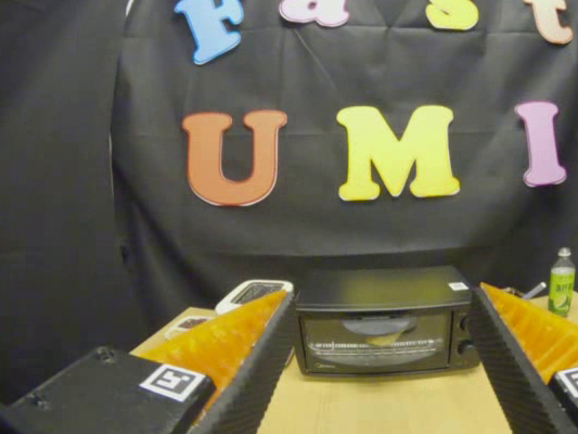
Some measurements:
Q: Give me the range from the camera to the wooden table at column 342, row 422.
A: It's about 47.5 cm away.
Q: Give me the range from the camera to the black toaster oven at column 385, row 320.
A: It's about 53.3 cm away.
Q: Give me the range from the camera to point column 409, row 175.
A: It's about 94.3 cm away.
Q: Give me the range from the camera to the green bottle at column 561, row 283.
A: It's about 61.0 cm away.
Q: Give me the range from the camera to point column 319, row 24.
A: It's about 97.9 cm away.
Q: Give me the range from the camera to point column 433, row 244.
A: It's about 91.7 cm away.
